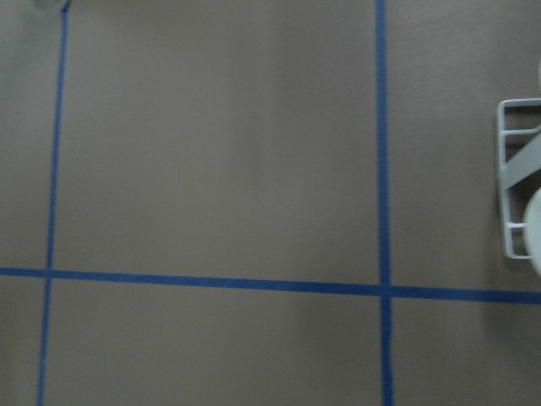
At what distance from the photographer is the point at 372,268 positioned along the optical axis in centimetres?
35.5

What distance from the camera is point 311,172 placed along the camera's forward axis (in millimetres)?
384

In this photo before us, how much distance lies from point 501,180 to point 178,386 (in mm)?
362

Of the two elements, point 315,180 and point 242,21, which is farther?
point 242,21

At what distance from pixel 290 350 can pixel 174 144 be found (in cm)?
25.0

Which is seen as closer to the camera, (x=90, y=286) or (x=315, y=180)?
(x=315, y=180)

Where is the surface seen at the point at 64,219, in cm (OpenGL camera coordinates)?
(-25.2, -2.2, -47.5)

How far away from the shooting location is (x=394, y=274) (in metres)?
0.349

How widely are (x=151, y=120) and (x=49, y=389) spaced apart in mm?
336

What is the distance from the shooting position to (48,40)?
518 millimetres

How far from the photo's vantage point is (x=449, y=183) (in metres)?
0.343

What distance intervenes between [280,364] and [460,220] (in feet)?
0.690

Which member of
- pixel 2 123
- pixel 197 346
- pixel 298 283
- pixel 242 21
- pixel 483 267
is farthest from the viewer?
pixel 2 123

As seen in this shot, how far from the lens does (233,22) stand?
43.1 cm

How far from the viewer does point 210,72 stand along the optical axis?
43.3 centimetres

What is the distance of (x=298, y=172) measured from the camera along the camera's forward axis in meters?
0.388

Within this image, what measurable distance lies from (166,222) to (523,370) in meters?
0.356

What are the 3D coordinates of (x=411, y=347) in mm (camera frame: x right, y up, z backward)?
(121, -126, -338)

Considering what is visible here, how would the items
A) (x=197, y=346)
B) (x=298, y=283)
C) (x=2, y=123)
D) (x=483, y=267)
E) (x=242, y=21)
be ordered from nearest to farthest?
(x=483, y=267)
(x=298, y=283)
(x=197, y=346)
(x=242, y=21)
(x=2, y=123)

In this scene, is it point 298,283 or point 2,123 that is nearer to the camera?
point 298,283

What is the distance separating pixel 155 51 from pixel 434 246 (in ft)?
1.223

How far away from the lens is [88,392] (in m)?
0.437

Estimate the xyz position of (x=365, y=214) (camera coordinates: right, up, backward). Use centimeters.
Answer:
(8.7, -1.2, -36.3)
